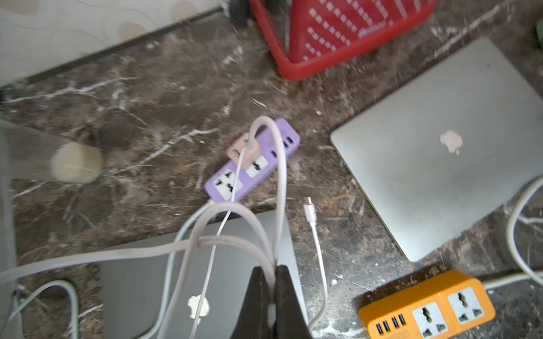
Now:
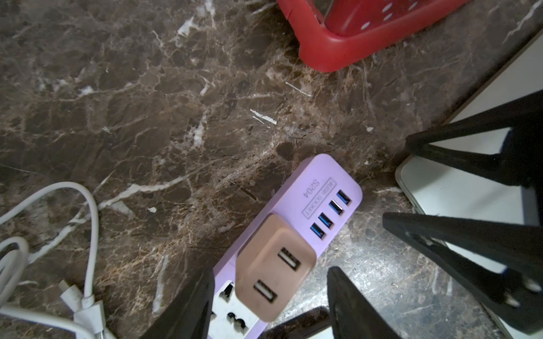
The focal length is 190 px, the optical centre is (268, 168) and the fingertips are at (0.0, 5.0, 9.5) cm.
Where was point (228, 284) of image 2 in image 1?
[229, 171]
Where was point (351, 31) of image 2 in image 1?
[300, 60]
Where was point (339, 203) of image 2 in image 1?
[286, 142]
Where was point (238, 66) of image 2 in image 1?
[249, 78]
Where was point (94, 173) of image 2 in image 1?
[180, 123]
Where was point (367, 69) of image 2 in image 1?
[321, 80]
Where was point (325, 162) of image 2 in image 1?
[281, 121]
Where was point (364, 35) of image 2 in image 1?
[309, 62]
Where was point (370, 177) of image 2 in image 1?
[315, 139]
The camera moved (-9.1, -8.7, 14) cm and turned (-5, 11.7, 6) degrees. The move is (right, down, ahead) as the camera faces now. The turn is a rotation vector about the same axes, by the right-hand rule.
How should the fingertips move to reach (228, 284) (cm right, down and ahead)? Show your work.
Same point in image 1: (229, 171)
Lens distortion: small
With the camera's turn undone = (229, 171) rotated by (5, -11.7, -6) degrees = (186, 160)
Parallax in y = 160 - 284 = -124 px
Pixels from centre = 160 - 168 = -8 px
Depth = (focal length * move down - pixels from centre * move ahead) / parallax = (190 * (-8.7) - (-8) * 14) / (-124) = (-1653 - (-112)) / (-124) = -1541 / (-124) = 12.4 cm
Right of the camera ~ -2.6 cm
Down from the camera ~ 7.1 cm
Offset = (right, down, depth) - fingertips = (-2.6, 7.1, 12.4) - (0.0, 5.0, 9.5) = (-2.6, 2.1, 2.9) cm
Between the fingers? no
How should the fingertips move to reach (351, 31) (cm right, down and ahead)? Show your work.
Same point in image 1: (300, 60)
Lens distortion: small
With the camera's turn undone = (300, 60) rotated by (5, -11.7, -6) degrees = (249, 37)
Parallax in x = 249 - 351 = -102 px
Pixels from centre = 249 - 268 = -19 px
Depth = (focal length * move right - pixels from centre * move ahead) / parallax = (190 * (-9.1) - (-19) * 14) / (-102) = (-1729 - (-266)) / (-102) = -1463 / (-102) = 14.3 cm
Right of the camera ~ 6.2 cm
Down from the camera ~ -9.7 cm
Offset = (right, down, depth) - fingertips = (6.2, -9.7, 14.3) - (0.0, 5.0, 9.5) = (6.2, -14.7, 4.8) cm
Between the fingers? no
